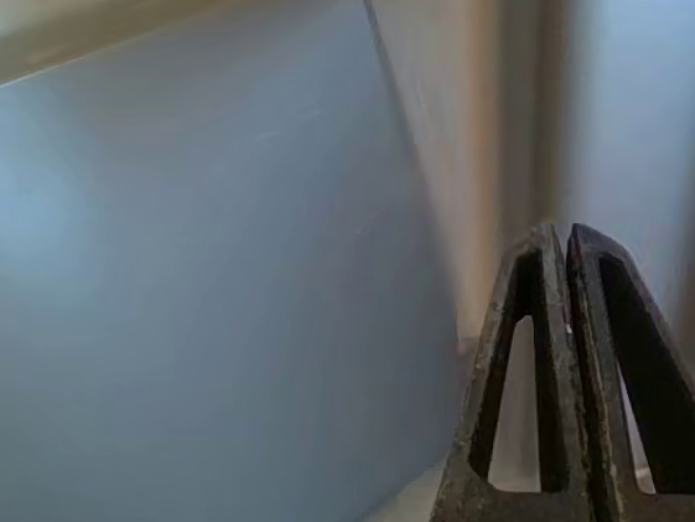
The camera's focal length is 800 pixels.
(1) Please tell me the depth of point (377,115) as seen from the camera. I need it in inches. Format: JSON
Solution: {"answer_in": 32.0}
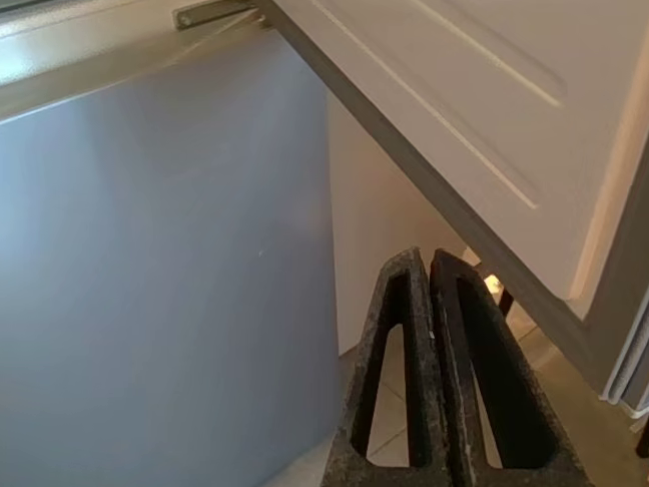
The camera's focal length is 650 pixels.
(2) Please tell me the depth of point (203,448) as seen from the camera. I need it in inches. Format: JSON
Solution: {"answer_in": 38.8}
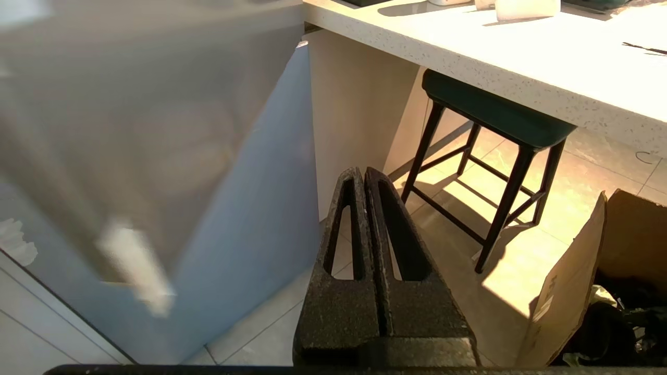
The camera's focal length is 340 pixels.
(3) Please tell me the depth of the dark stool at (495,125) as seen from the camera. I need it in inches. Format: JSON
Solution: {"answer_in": 34.6}
